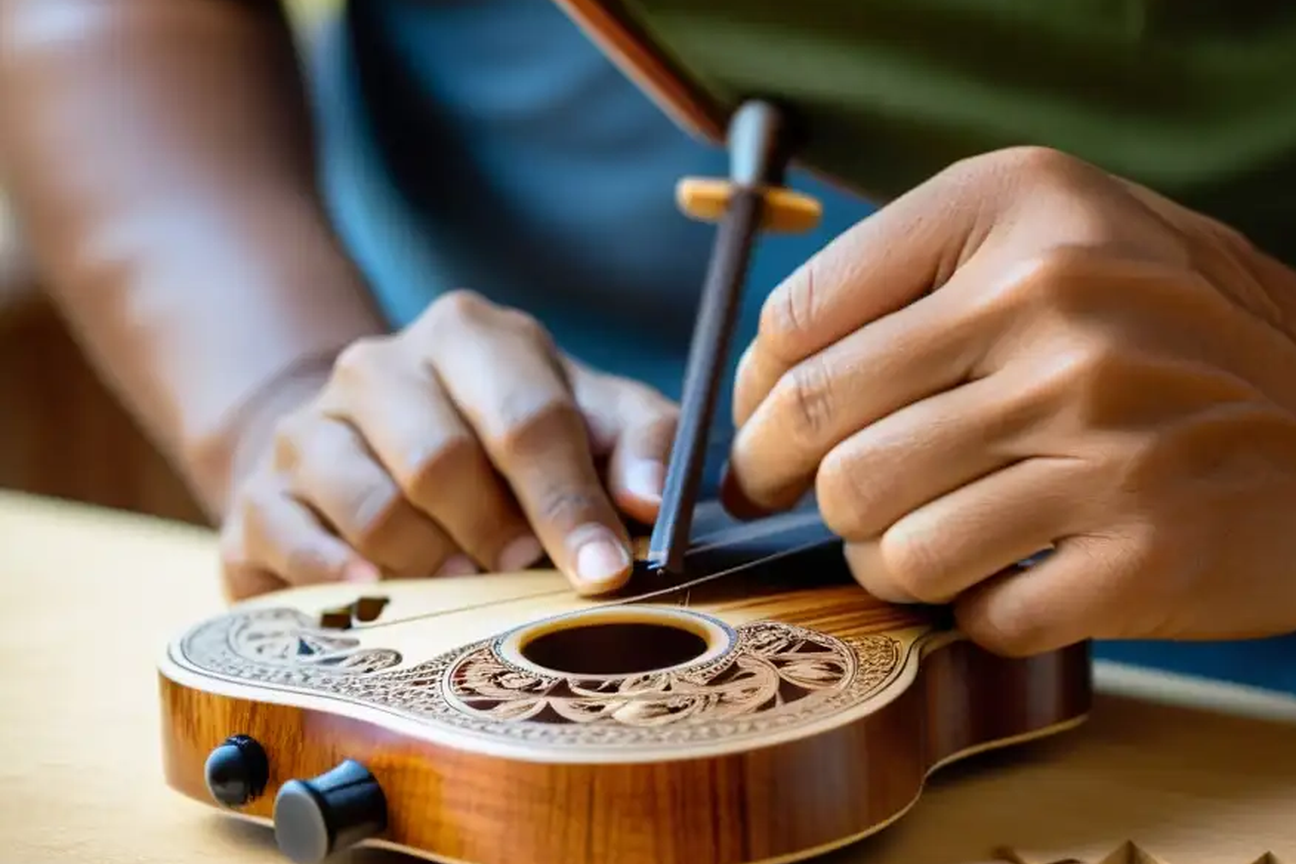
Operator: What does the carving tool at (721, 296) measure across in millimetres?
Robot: Approximately 9 mm
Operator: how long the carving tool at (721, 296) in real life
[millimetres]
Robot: Approximately 119 mm
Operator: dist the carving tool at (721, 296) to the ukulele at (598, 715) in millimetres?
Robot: Approximately 153 mm
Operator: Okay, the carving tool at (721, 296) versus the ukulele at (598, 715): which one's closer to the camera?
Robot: The ukulele
